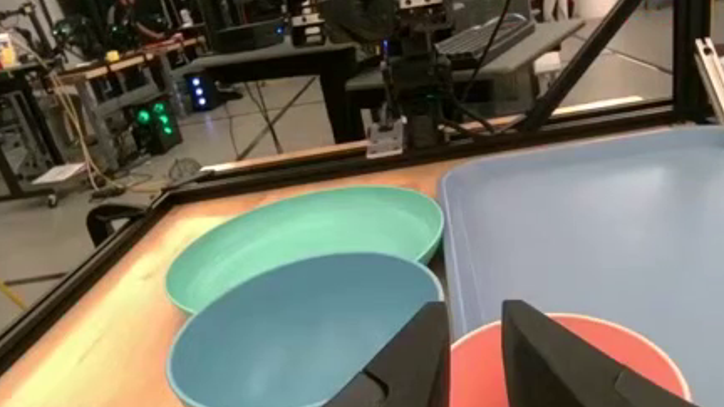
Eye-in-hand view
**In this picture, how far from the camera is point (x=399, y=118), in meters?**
0.75

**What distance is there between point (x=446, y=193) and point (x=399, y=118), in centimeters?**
22

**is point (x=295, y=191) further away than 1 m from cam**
no

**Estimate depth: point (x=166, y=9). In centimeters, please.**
447

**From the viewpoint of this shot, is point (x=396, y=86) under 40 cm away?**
no

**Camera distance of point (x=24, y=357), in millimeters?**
483

